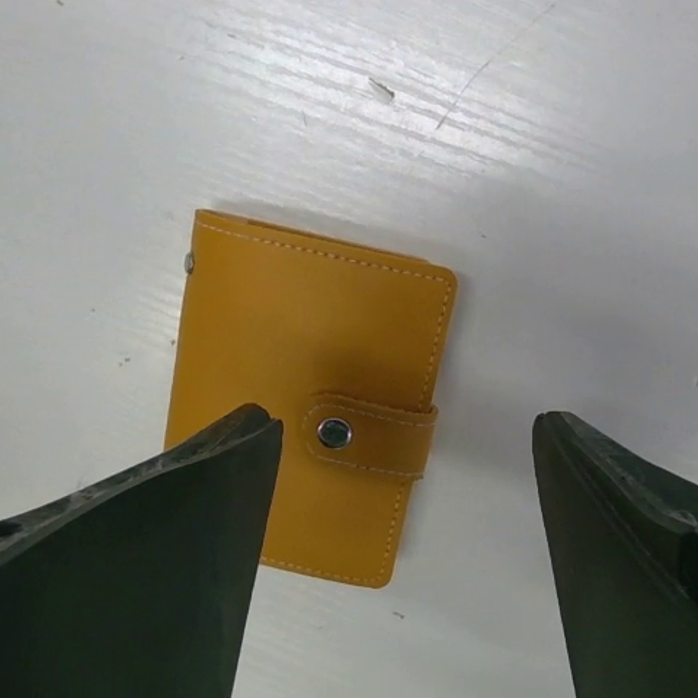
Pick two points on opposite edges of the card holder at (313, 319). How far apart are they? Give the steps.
True size: about 10.5 cm
Edge pixels: (262, 560), (333, 240)
Size in pixels = sqrt((333 - 262)^2 + (560 - 240)^2) = 328 px
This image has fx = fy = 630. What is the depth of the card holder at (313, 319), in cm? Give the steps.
Distance = focal length * true size / size in pixels = 630 * 10.5 / 328 = 20.2 cm
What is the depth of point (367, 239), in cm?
19.0
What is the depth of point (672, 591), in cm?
7.3
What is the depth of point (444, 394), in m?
0.199
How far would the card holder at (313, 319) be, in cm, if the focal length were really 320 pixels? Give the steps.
Distance = focal length * true size / size in pixels = 320 * 10.5 / 328 = 10.2 cm
